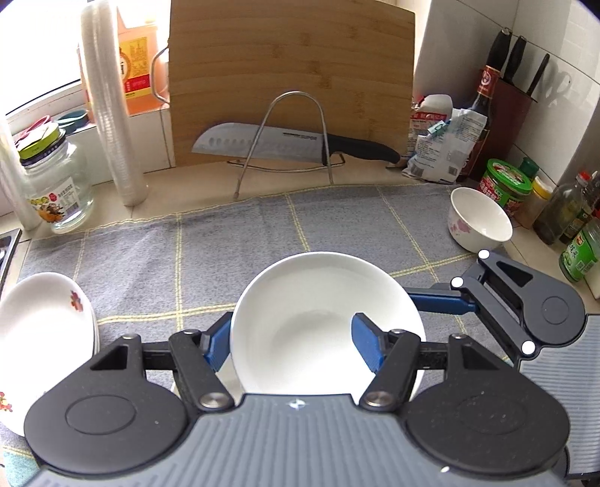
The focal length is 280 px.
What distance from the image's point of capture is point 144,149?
15.07 inches

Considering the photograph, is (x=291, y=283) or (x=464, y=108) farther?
(x=464, y=108)

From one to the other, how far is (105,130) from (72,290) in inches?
7.93

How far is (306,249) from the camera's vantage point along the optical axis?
0.34 meters

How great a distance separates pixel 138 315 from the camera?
10.05 inches

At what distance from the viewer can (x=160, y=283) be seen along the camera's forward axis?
0.938ft

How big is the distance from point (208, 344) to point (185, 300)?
0.20 meters

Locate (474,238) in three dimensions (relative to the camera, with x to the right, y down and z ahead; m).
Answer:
(0.241, -0.018, 0.325)

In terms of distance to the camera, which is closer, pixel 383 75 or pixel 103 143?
pixel 103 143

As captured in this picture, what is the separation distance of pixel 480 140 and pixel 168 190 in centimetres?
54.7

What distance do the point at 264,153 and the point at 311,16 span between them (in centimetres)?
20.8

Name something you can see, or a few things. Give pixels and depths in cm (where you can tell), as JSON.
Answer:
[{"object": "wire rack", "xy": [298, 93]}, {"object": "upright cutting board", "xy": [289, 63], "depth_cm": 30.3}, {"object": "grey checked cloth", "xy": [157, 259], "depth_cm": 30.4}, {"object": "knife", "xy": [293, 144], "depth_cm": 35.5}, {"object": "small flowered bowl", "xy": [480, 221], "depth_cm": 38.2}]

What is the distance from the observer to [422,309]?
158mm

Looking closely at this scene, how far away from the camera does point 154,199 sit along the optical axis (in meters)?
0.38

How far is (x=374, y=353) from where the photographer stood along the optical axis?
102mm

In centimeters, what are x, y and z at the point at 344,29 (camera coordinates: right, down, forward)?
(6.6, -30.6, 29.0)

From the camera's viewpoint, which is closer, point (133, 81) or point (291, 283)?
point (291, 283)

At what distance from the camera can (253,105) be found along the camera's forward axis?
32.0cm
